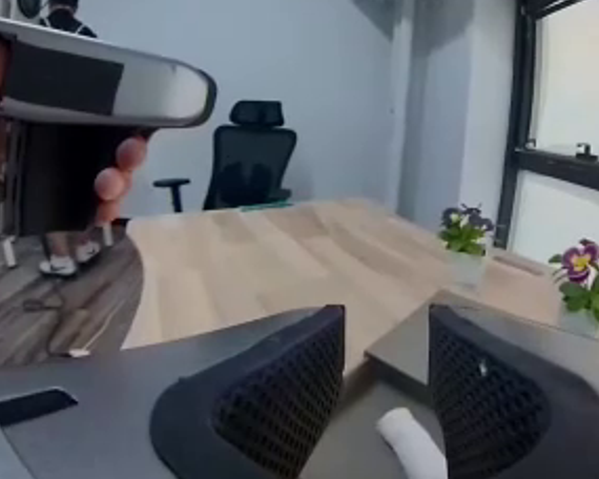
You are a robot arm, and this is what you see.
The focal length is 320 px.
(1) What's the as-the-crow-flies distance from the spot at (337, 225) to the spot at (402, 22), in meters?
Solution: approx. 1.731 meters
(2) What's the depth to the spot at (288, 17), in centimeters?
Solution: approx. 222.0 centimeters
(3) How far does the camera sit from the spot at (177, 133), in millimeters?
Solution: approx. 2628 millimeters
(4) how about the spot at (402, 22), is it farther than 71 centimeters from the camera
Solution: yes
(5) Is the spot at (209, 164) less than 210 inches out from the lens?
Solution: yes
